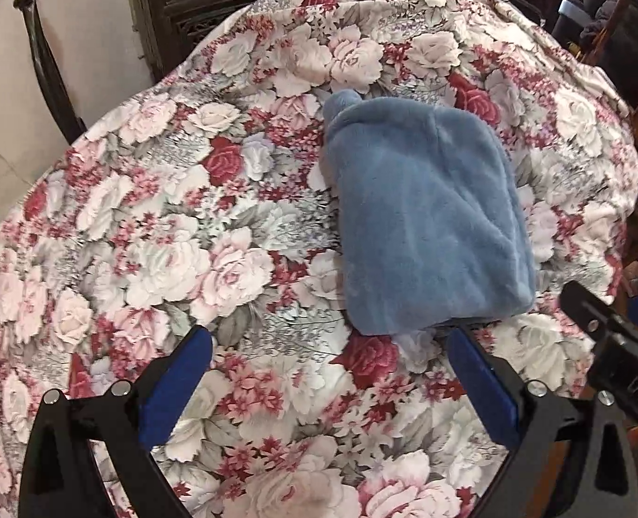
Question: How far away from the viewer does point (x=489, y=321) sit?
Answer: 22.7 centimetres

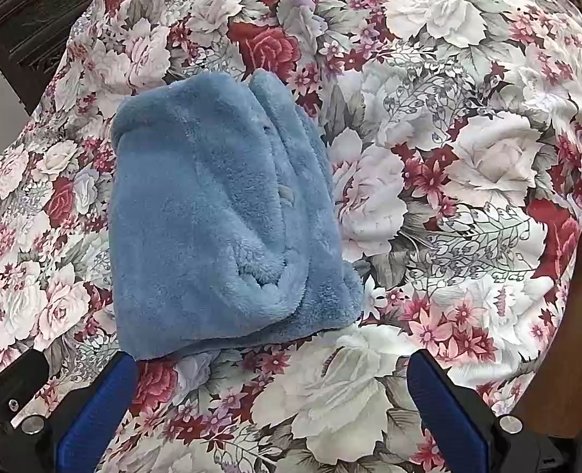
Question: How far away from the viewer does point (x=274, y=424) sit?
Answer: 15.8 centimetres

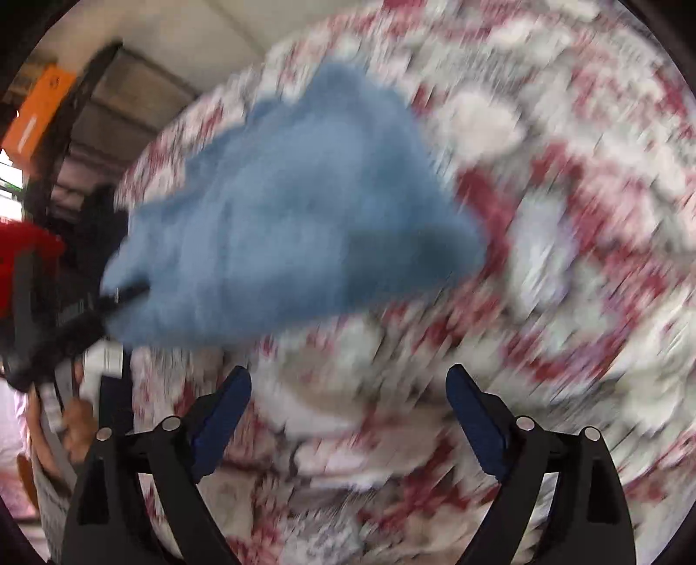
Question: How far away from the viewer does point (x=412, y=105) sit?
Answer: 17.9 centimetres

